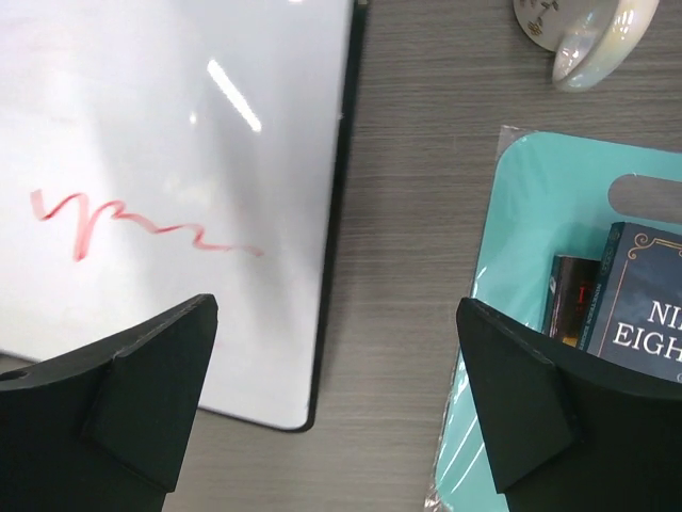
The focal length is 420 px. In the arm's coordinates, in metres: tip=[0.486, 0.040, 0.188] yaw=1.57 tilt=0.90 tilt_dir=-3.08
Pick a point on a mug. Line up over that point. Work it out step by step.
Mug: at (584, 34)
Going straight down, the gripper lands at: (356, 283)
Gap right in the picture ~ 0.142 m
Gap up in the picture ~ 0.156 m
Picture right, in the arm's axes = (cos(yaw), sin(yaw)) = (cos(1.57), sin(1.57)) = (0.001, 1.000)
Picture up, in the arm's axes = (-sin(yaw), cos(yaw)) = (-1.000, 0.001)
Move = gap right * picture right + gap up * picture up = 0.142 * (0.001, 1.000) + 0.156 * (-1.000, 0.001) = (-0.156, 0.142) m
New position = tip + move = (0.486, 0.040) + (-0.156, 0.142) = (0.330, 0.182) m
Distance to move = sqrt((-0.156)**2 + 0.142**2) = 0.211 m
Lined up before moving (within 0.02 m)? 0.211 >= 0.02, so no
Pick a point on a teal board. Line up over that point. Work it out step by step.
Teal board: at (533, 277)
Going straight down, the gripper lands at: (356, 283)
Gap right in the picture ~ 0.132 m
Gap up in the picture ~ 0.005 m
Picture right, in the arm's axes = (cos(yaw), sin(yaw)) = (cos(1.57), sin(1.57)) = (0.001, 1.000)
Picture up, in the arm's axes = (-sin(yaw), cos(yaw)) = (-1.000, 0.001)
Move = gap right * picture right + gap up * picture up = 0.132 * (0.001, 1.000) + 0.005 * (-1.000, 0.001) = (-0.005, 0.132) m
New position = tip + move = (0.486, 0.040) + (-0.005, 0.132) = (0.481, 0.172) m
Distance to move = sqrt((-0.005)**2 + 0.132**2) = 0.132 m
Lined up before moving (within 0.02 m)? 0.132 >= 0.02, so no
